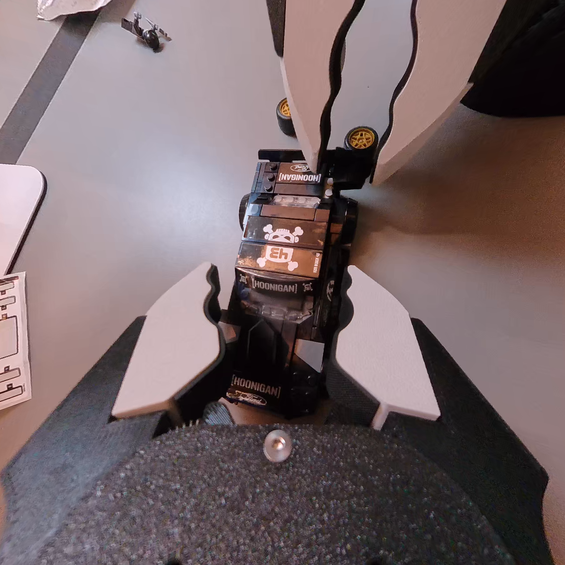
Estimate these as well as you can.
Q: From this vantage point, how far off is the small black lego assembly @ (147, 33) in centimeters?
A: 23.9
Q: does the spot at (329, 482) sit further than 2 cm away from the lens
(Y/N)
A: Y
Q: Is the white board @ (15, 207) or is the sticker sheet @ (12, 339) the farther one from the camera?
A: white board
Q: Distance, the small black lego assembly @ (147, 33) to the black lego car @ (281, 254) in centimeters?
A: 29.2
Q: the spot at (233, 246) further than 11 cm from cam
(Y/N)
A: Y
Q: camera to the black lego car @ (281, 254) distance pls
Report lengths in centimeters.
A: 13.1
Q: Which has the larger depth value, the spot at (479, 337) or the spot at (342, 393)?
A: spot at (479, 337)
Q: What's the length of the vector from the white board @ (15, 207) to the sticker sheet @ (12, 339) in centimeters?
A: 12.6
